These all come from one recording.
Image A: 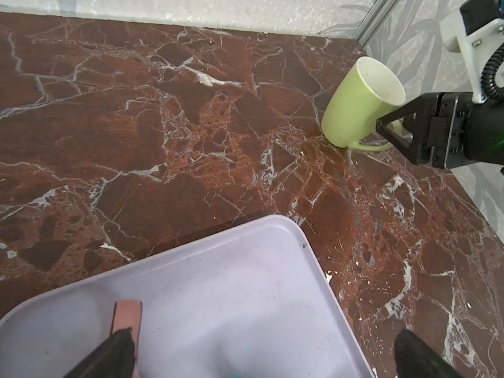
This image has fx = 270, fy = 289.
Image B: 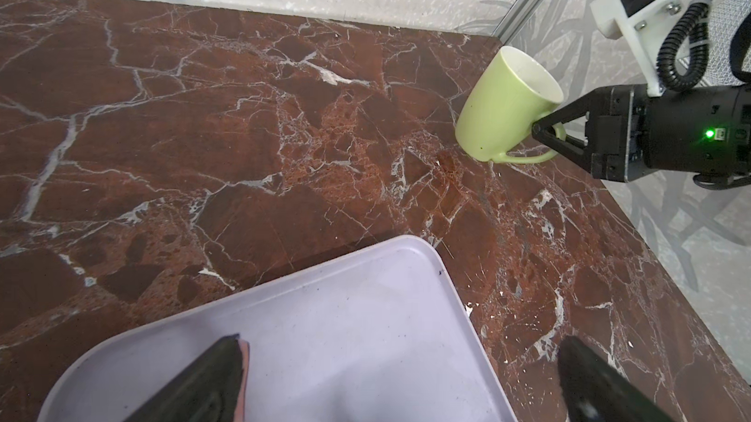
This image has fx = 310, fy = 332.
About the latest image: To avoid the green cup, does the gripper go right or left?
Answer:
left
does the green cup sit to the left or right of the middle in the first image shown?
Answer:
right
